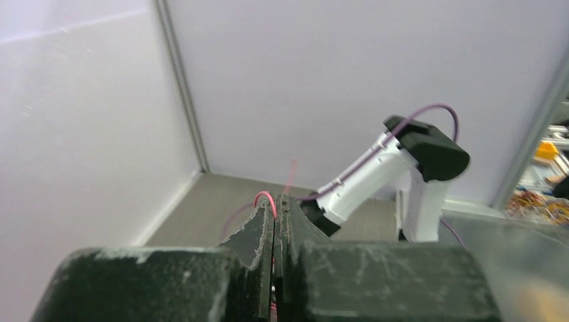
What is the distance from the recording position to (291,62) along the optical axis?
0.829 m

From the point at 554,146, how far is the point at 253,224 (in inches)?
53.92

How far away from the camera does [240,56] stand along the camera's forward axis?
865mm

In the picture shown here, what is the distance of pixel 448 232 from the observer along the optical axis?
0.829 meters

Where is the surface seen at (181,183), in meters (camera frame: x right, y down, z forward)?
(-0.376, 0.080, 1.059)

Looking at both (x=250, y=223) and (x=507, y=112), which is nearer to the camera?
(x=250, y=223)

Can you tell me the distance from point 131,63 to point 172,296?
89.4cm

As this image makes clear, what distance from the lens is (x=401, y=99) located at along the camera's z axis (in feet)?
2.625

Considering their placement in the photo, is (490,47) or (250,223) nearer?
(250,223)

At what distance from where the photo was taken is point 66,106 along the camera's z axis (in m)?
0.629

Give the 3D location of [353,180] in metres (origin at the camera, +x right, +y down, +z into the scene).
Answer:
(0.120, 0.032, 0.501)

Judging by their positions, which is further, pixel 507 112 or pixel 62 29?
pixel 507 112

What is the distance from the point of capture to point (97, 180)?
2.376ft

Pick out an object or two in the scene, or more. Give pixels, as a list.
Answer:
- thin red cable (273, 208)

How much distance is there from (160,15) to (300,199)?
27.49 inches

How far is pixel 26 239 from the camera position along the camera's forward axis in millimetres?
583

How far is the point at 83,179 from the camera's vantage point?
688 mm

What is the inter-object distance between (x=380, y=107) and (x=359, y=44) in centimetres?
18.7
